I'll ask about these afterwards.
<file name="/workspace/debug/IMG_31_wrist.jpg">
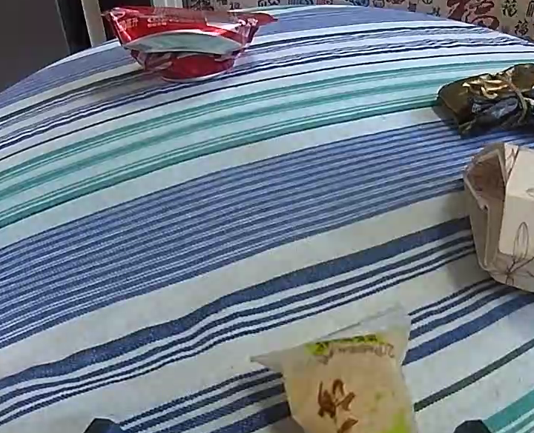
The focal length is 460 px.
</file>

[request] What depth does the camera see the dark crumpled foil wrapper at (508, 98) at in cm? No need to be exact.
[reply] 21 centimetres
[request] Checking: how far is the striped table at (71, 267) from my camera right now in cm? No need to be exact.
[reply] 16 centimetres
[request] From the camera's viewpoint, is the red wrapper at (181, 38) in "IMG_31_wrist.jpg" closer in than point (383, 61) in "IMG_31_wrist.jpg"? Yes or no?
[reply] yes
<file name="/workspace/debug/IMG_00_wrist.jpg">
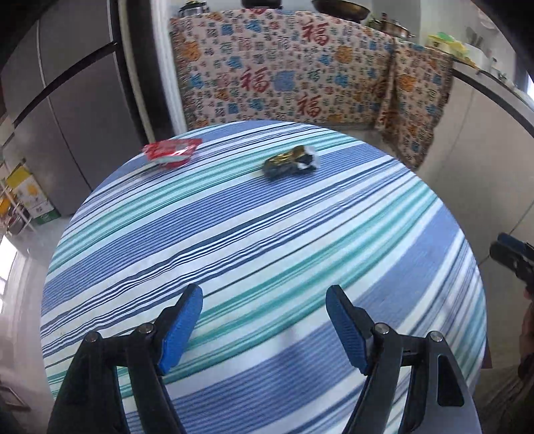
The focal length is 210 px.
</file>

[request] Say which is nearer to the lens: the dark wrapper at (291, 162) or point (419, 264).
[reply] point (419, 264)
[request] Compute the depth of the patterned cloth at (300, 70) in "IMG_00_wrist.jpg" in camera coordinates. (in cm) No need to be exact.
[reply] 63 centimetres
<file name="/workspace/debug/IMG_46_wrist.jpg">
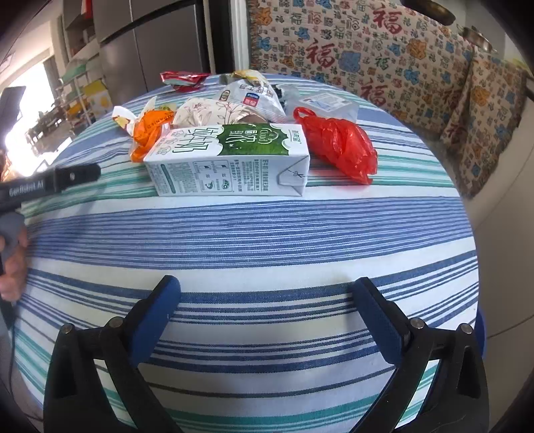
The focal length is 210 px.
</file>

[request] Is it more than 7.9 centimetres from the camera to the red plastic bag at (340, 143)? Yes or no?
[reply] yes
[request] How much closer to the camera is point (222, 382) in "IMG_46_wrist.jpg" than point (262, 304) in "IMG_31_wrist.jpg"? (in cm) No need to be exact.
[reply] 6 centimetres
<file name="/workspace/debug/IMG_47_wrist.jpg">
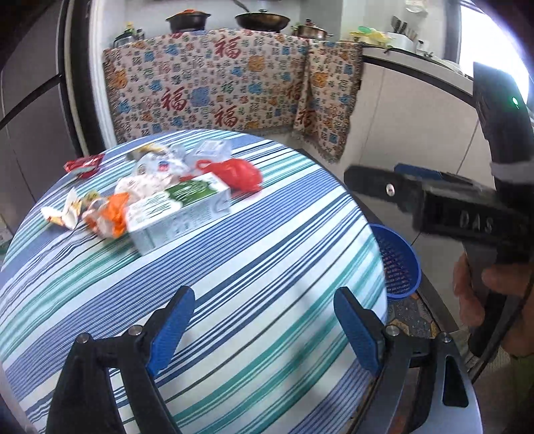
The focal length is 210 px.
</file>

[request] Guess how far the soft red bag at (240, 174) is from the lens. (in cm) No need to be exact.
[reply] 25 centimetres
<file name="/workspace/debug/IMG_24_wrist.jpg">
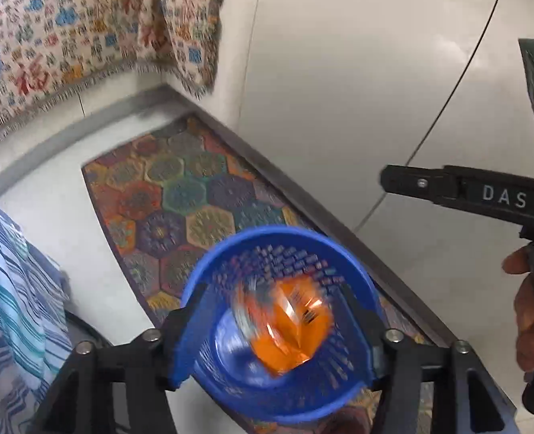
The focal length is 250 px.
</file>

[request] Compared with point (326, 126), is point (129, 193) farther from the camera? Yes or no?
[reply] yes
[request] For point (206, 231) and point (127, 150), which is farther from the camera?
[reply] point (127, 150)
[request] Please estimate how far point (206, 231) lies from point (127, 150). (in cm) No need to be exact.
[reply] 43 centimetres
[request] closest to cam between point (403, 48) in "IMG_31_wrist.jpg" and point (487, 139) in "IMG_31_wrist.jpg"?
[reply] point (487, 139) in "IMG_31_wrist.jpg"
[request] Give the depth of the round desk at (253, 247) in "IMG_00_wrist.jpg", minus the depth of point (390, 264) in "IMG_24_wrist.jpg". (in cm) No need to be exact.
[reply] -30 centimetres
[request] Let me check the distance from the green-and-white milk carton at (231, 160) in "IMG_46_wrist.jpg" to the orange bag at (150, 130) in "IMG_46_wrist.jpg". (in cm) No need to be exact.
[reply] 8 centimetres
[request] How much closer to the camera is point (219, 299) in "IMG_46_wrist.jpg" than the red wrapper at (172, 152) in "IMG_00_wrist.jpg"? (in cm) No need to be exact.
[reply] 14 centimetres
